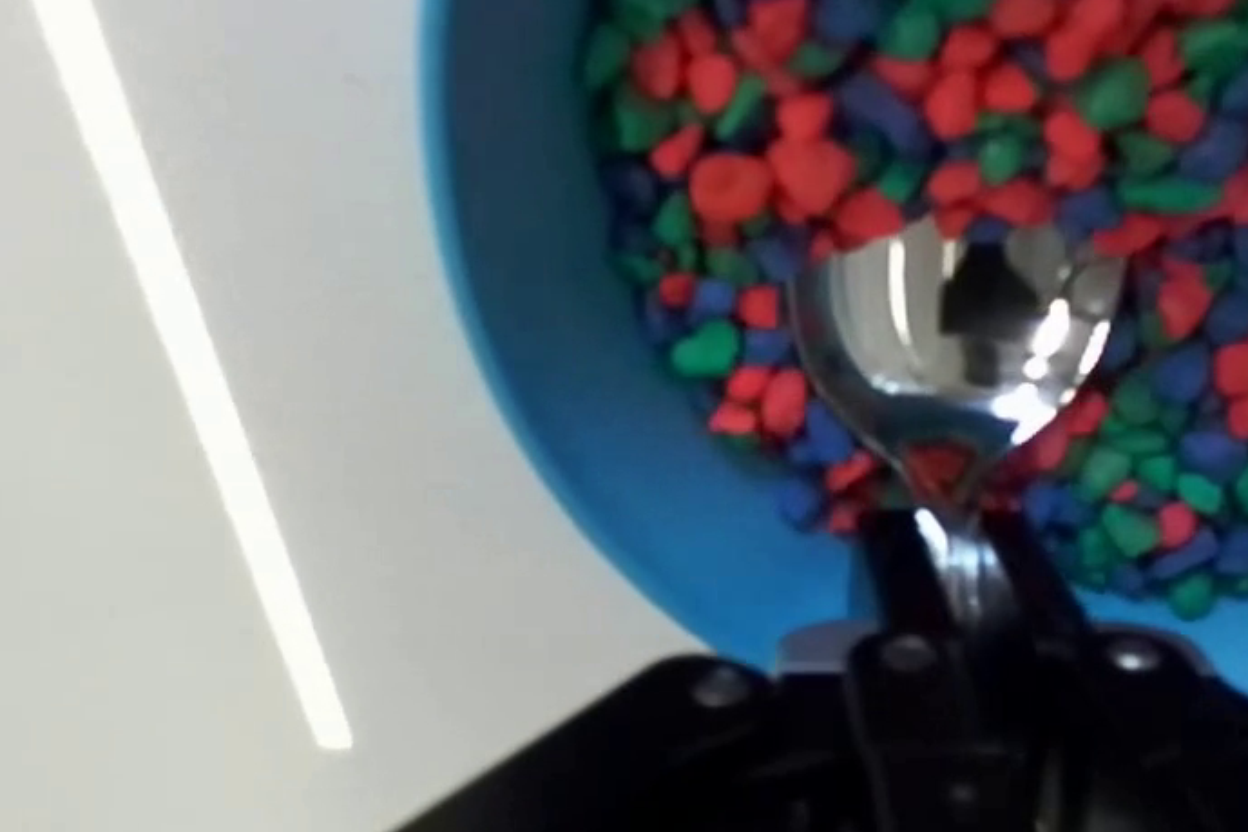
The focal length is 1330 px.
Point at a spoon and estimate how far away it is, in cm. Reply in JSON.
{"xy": [950, 327], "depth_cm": 15.9}
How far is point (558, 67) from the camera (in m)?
0.13
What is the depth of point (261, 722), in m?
0.31
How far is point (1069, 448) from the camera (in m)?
0.17
